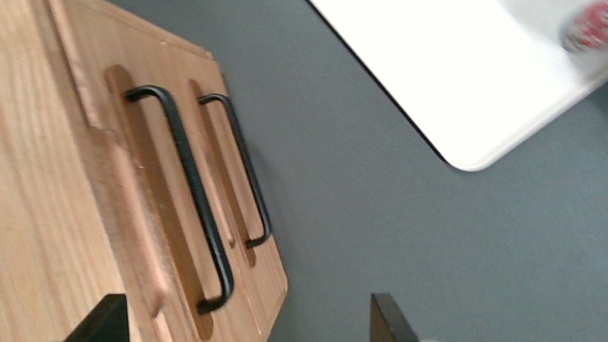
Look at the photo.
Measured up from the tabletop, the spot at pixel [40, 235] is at 337 millimeters.
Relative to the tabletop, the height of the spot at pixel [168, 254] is 292 millimeters.
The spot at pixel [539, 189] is 0 millimeters above the tabletop.
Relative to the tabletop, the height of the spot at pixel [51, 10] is 318 millimeters.
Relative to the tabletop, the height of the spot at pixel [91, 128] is 317 millimeters.
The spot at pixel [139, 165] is 289 millimeters above the tabletop.
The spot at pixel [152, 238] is 300 millimeters above the tabletop.
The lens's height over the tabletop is 544 millimeters.
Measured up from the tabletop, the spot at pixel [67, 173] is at 336 millimeters.
